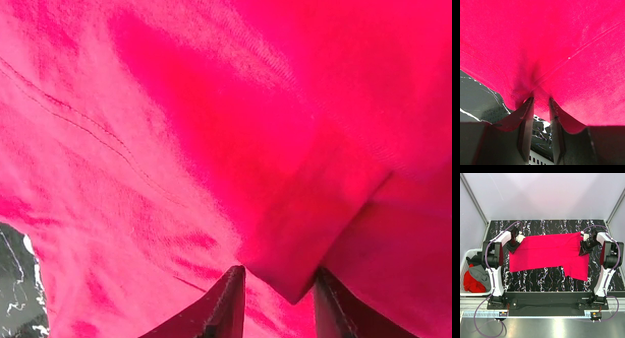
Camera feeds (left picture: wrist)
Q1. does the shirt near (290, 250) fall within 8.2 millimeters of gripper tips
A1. no

